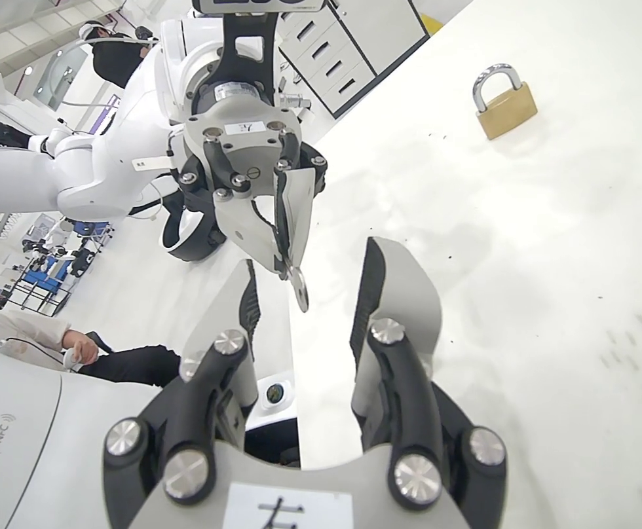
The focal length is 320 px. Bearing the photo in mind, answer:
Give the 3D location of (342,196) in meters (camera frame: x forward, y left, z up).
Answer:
(0.433, -0.031, 0.096)

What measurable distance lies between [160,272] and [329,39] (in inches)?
99.82

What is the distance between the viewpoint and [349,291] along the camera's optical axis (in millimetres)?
339

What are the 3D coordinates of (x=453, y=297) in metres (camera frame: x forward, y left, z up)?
(0.259, -0.105, -0.025)

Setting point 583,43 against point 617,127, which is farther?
point 583,43

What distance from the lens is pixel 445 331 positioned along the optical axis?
0.25 meters

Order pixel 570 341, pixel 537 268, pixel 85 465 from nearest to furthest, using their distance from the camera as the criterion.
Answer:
pixel 570 341 → pixel 537 268 → pixel 85 465

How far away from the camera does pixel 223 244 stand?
2412 millimetres

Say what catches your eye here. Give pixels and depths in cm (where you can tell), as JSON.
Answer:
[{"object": "tabletop", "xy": [553, 226], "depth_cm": 23.3}, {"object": "brass padlock", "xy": [506, 105], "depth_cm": 28.5}, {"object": "key", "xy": [299, 289]}]

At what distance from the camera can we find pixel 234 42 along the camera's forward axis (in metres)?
0.19

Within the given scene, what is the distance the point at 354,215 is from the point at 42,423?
41.8 cm

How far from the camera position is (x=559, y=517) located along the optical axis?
0.16 metres

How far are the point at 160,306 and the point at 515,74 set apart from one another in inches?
112.78

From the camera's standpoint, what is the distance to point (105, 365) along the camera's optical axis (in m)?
0.99

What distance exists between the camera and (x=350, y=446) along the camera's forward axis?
253mm

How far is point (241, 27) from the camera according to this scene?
184 millimetres

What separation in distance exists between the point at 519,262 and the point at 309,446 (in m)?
0.23

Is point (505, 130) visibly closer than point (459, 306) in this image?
No
